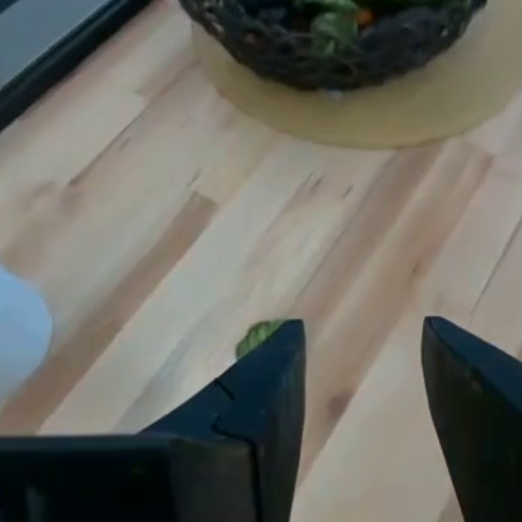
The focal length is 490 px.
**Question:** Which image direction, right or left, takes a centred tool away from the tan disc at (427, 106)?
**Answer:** Left

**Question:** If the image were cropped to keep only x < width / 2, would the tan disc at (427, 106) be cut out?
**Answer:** Yes

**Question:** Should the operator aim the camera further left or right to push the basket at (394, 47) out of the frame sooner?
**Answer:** Left

